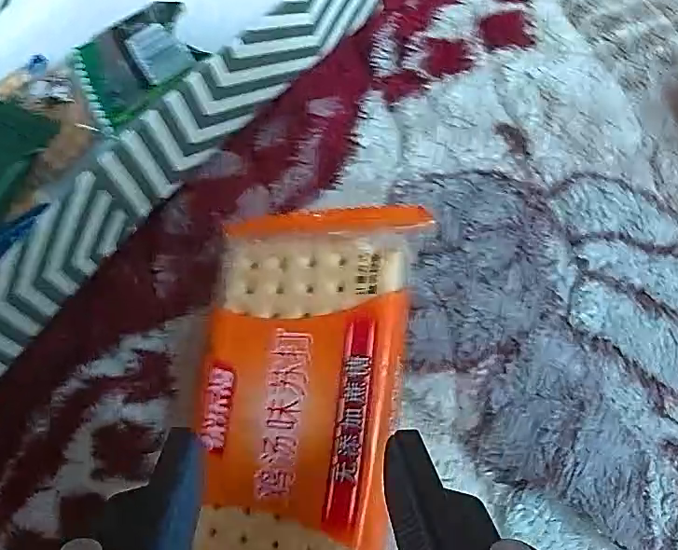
From the camera's viewpoint, the farther of the surface at 195,449 and the surface at 671,466 is the surface at 671,466.
The estimated depth of the surface at 76,204 from the camera is 17.2 centimeters.
The distance from the camera to the surface at 230,268 is 17.2 centimeters.
When the surface at 504,368 and the surface at 209,268 are compared by distance to the camera, the closer is the surface at 504,368.
